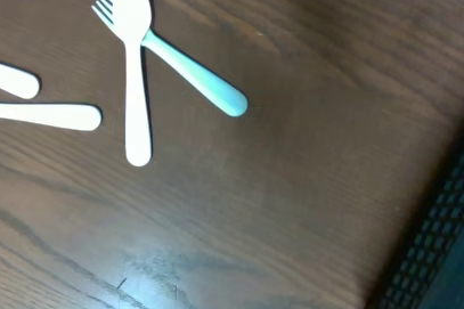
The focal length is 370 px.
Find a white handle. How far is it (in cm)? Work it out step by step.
Position in the image: (220, 91)
Edges: (147, 35), (245, 111)
Apparent span = √((245 − 147)² + (111 − 35)²) = 124 px
True span ≈ 11.0 cm
Distance = focal length × true span ÷ apparent span = 370 × 11.0 ÷ 124 = 32.8 cm
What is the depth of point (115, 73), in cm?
33.3
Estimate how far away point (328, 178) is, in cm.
32.3
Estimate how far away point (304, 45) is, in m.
0.322
